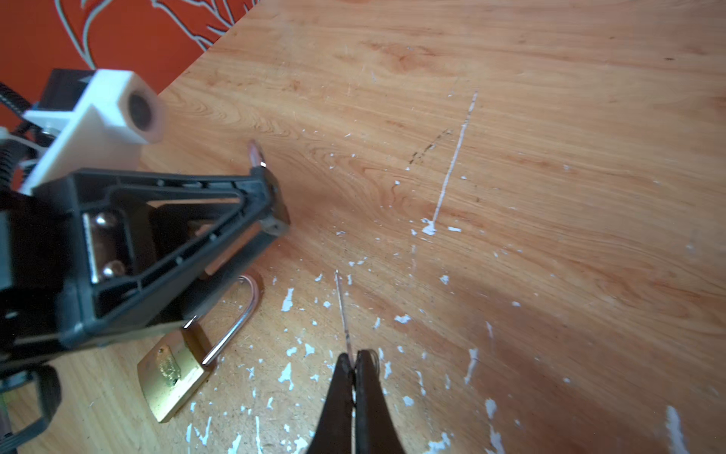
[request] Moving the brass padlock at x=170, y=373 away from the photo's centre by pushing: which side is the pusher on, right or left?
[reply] Right
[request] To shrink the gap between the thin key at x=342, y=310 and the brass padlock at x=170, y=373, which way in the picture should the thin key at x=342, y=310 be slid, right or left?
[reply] Left
